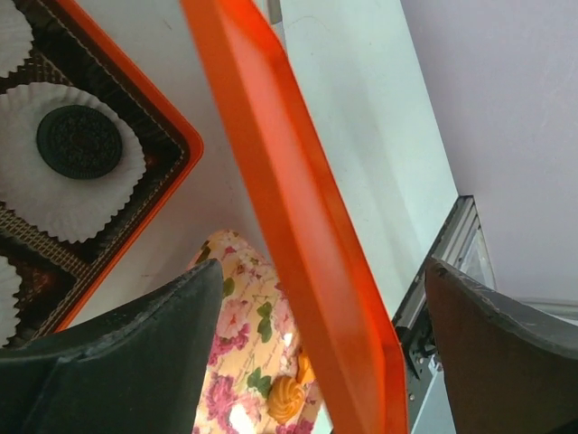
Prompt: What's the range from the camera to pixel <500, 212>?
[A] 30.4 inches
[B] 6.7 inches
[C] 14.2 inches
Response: [A]

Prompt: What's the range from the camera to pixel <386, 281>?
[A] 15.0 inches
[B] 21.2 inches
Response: [B]

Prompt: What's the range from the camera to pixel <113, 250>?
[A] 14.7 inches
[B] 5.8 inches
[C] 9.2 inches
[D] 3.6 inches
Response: [C]

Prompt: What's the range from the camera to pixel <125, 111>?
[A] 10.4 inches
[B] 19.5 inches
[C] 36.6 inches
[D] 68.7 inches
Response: [A]

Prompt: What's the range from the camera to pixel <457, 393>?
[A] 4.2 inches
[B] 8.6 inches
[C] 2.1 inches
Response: [A]

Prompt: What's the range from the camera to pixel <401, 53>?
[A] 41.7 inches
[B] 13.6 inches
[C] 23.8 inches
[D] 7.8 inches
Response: [C]

